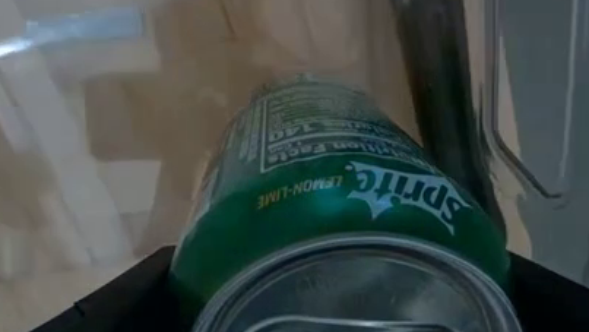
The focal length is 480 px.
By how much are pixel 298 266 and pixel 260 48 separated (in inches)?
5.23

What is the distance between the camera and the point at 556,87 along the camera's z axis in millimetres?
212

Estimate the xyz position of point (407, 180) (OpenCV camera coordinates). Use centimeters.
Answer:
(1.8, 0.2, 7.5)

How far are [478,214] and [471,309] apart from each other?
15 mm

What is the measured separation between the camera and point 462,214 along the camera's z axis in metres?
0.075

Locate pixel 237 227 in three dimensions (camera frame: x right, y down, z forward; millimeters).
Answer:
(-9, 10, 73)

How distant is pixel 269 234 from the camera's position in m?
0.069

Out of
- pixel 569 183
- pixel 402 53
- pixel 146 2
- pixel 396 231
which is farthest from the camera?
pixel 569 183

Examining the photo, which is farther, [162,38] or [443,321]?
[162,38]

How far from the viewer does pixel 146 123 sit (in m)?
0.185

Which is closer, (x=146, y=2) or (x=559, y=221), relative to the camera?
(x=146, y=2)

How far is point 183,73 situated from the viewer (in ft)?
0.600

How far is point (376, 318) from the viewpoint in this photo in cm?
7.1

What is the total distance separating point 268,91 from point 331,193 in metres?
0.116

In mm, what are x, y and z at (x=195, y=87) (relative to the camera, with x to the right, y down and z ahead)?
(-39, -30, 185)

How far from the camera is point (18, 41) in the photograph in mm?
170

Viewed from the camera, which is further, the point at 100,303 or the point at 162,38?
the point at 162,38

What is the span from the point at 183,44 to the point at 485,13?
11.9 cm

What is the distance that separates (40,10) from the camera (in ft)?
0.554

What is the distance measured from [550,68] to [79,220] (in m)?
0.208

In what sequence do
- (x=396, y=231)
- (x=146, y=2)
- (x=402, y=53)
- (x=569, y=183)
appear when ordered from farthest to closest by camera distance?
(x=569, y=183) > (x=402, y=53) > (x=146, y=2) > (x=396, y=231)

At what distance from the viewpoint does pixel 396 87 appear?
19.9cm

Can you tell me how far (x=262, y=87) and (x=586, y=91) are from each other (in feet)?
0.476
